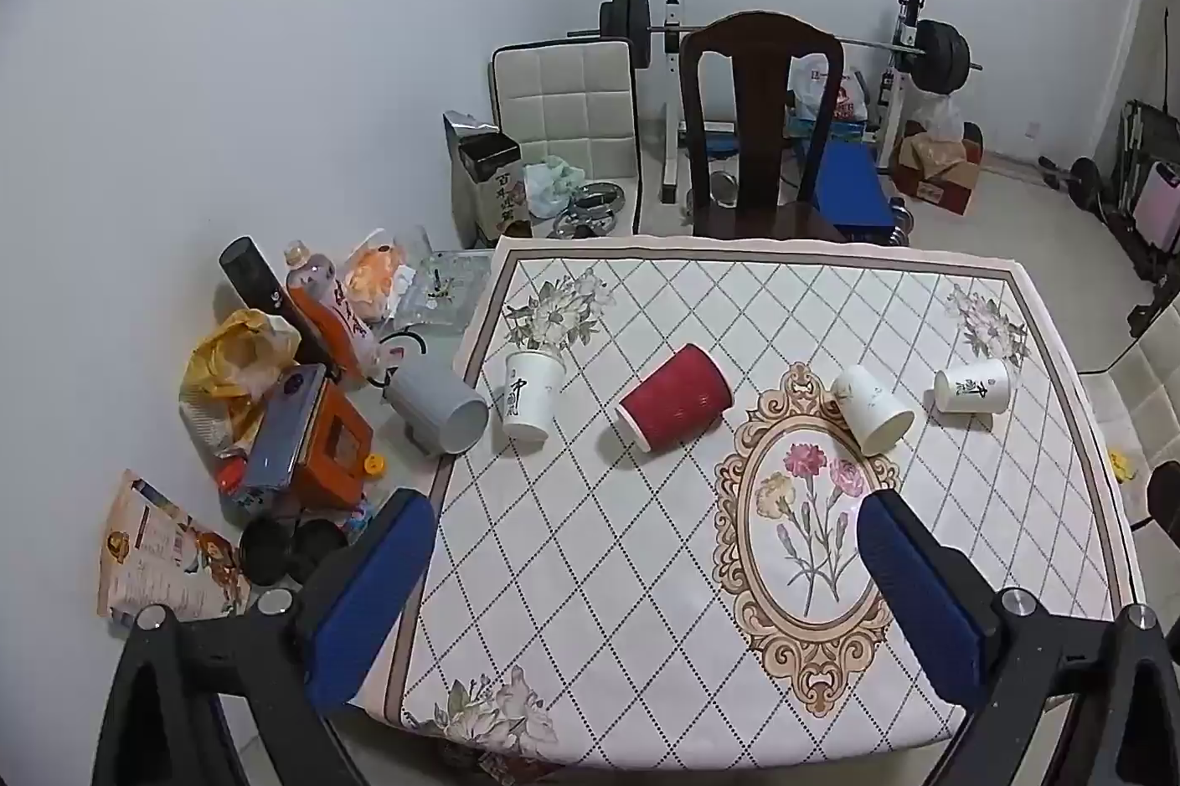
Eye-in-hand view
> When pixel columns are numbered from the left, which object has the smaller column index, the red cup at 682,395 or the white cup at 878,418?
The red cup
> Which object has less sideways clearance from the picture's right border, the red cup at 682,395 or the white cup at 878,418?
The white cup
